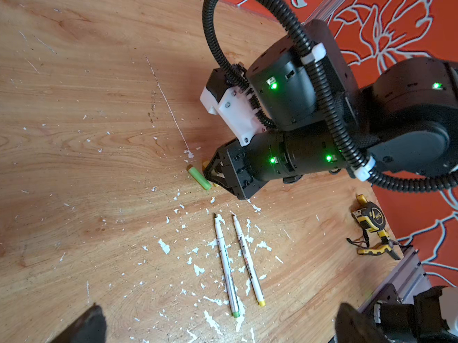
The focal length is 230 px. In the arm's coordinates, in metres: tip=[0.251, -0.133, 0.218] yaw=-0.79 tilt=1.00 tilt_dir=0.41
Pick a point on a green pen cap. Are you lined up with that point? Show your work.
Green pen cap: at (199, 178)
Going straight down, the gripper lands at: (120, 307)
Gap right in the image ≈ 0.085 m
Gap up in the image ≈ 0.165 m
Image right, in the arm's axes = (cos(yaw), sin(yaw)) = (cos(-0.79), sin(-0.79)) = (0.704, -0.710)
Image up, in the arm's axes = (-sin(yaw), cos(yaw)) = (0.710, 0.704)
Move = gap right * image right + gap up * image up = 0.085 * (0.704, -0.710) + 0.165 * (0.710, 0.704) = (0.177, 0.056) m
New position = tip + move = (0.251, -0.133) + (0.177, 0.056) = (0.428, -0.077) m
Distance to move = sqrt(0.177^2 + 0.056^2) = 0.186 m
Lined up (within 0.02 m)? 0.186 >= 0.02, so no
